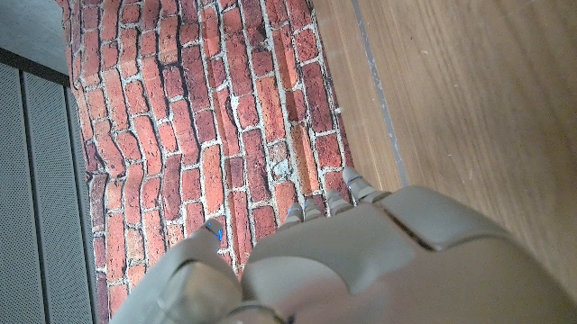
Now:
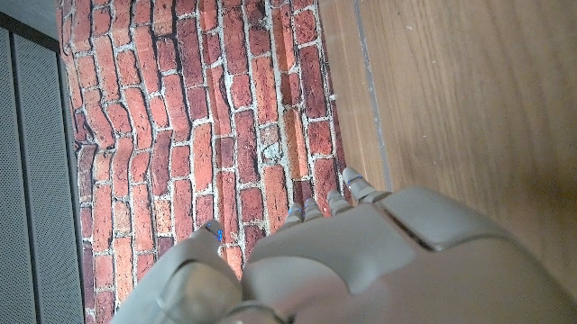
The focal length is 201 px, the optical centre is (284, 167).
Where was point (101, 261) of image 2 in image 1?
[116, 291]
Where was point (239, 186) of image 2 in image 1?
[251, 205]
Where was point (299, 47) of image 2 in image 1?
[302, 64]
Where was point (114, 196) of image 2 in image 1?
[126, 224]
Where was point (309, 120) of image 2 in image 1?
[316, 134]
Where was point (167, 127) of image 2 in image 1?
[176, 151]
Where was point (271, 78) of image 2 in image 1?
[276, 97]
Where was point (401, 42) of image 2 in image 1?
[416, 65]
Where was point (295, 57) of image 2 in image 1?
[298, 74]
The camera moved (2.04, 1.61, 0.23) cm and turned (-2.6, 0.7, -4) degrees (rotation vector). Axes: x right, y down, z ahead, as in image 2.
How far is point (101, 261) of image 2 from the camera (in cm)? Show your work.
Same point in image 1: (116, 291)
Lens distortion: small, but non-square pixels can throw off triangulation
Estimated depth: about 59.9 cm
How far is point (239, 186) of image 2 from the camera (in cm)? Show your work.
Same point in image 1: (251, 205)
Lens distortion: small
Corrected for the turn = (251, 205) rotated by (2.6, -0.7, 4) degrees = (246, 193)
Parallax in x = 246 - 239 = 7 px, too small to triangulate
Estimated depth: about 55.1 cm
